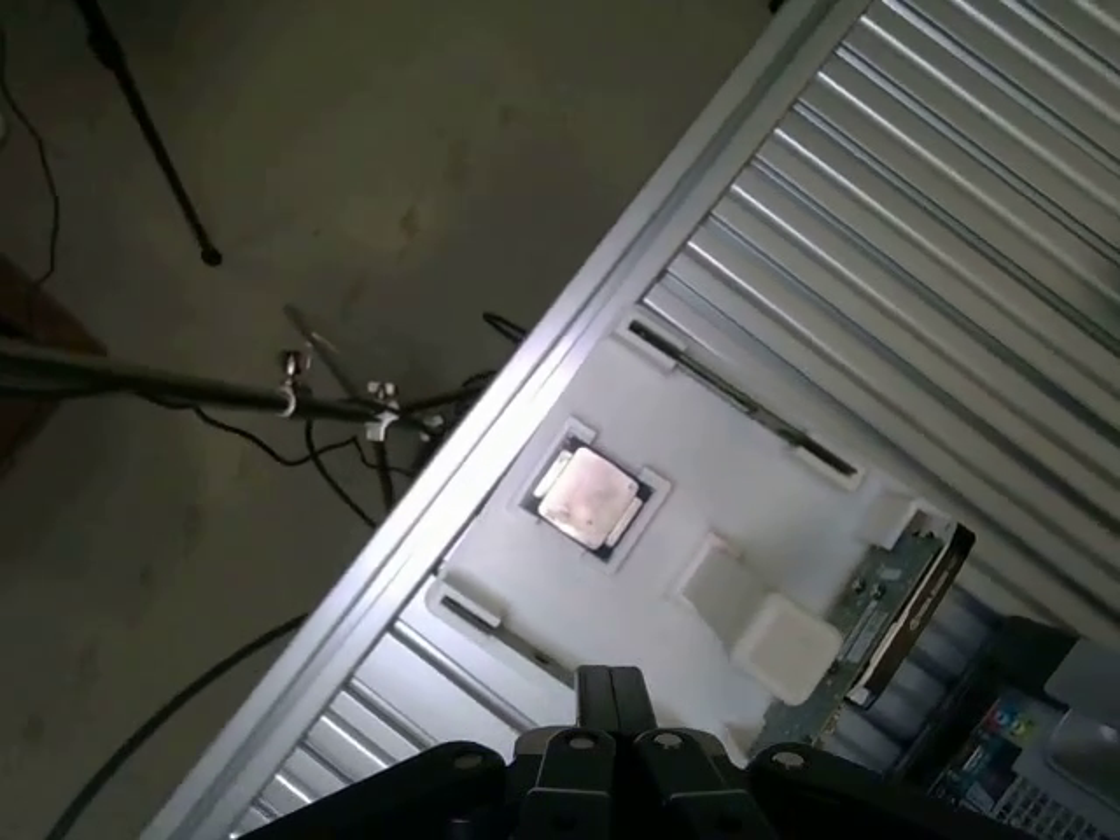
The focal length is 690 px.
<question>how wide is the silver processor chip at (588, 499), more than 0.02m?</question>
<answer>yes</answer>
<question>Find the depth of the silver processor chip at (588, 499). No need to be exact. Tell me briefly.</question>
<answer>Measured from the camera, the silver processor chip at (588, 499) is 35cm away.</answer>
